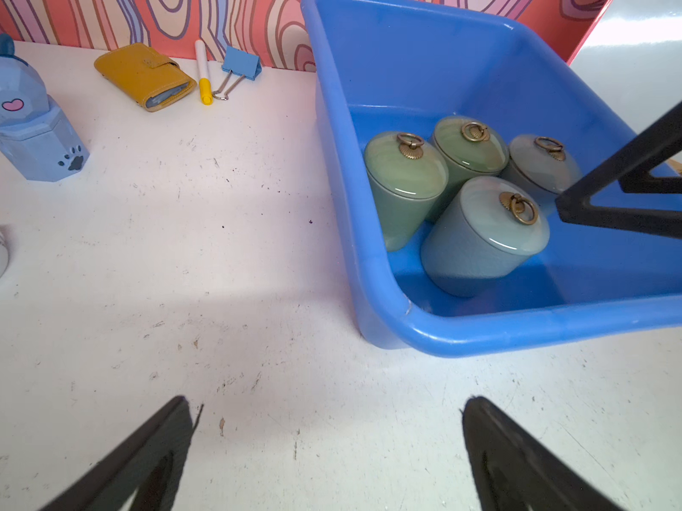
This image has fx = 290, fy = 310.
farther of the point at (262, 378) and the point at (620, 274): the point at (620, 274)
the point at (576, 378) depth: 287 mm
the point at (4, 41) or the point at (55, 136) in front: the point at (4, 41)
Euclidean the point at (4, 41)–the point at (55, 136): 67 mm
